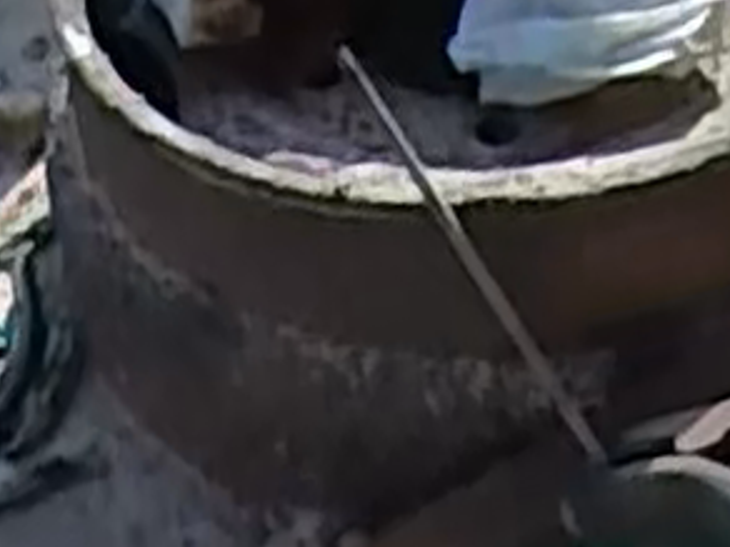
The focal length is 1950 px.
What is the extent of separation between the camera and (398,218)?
0.737m

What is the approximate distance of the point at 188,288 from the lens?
2.681 feet

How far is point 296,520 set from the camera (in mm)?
830

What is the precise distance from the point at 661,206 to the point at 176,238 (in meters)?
0.206

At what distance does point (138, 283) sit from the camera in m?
0.848

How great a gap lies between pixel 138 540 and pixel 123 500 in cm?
3.1

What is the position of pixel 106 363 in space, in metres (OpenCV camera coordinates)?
(-0.117, 0.040, 0.895)

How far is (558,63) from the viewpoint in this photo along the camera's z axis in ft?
2.682

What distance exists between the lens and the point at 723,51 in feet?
2.684

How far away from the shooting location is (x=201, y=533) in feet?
2.751

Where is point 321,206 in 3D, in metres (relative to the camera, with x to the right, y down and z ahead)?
(-0.017, -0.026, 0.747)

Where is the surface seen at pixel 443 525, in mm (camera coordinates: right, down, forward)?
(31, 97, 763)

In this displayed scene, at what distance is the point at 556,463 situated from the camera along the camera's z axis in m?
0.761

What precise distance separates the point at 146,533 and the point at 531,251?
222 millimetres

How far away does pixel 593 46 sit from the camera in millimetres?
804

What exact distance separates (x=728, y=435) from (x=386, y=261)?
14.7 cm
